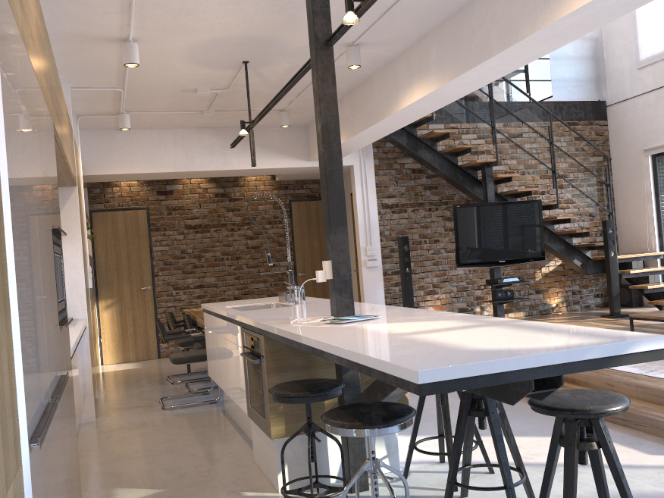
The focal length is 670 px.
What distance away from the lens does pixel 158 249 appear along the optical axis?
9.41m

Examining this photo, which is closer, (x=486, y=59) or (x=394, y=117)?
(x=486, y=59)

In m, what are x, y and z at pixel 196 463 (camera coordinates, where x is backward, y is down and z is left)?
(-4.19, 1.34, 0.85)

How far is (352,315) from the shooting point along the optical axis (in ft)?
11.4

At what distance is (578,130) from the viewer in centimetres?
959

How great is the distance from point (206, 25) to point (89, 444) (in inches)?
122

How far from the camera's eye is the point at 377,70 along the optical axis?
239 inches

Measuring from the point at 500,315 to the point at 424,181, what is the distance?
199cm

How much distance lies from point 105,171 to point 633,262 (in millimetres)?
6670

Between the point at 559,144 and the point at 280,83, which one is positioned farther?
the point at 559,144

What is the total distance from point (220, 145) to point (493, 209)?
334 cm

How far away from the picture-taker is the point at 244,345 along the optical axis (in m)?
4.06

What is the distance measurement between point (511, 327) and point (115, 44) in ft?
12.0

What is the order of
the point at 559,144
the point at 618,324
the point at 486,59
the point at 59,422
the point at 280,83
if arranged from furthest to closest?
the point at 559,144 > the point at 618,324 > the point at 280,83 > the point at 486,59 > the point at 59,422

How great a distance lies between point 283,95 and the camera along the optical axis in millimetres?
4463

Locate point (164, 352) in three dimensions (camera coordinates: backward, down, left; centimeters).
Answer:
(-939, 146, 235)

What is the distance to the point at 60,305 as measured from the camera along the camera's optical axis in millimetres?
2851

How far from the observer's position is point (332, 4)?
4410 millimetres

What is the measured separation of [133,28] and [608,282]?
21.1 feet

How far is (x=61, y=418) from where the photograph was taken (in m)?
2.45

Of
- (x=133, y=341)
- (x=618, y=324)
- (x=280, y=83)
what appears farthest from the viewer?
(x=133, y=341)

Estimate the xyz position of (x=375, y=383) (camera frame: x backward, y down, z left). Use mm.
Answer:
(-3014, 601, -195)

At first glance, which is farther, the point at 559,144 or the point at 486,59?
the point at 559,144
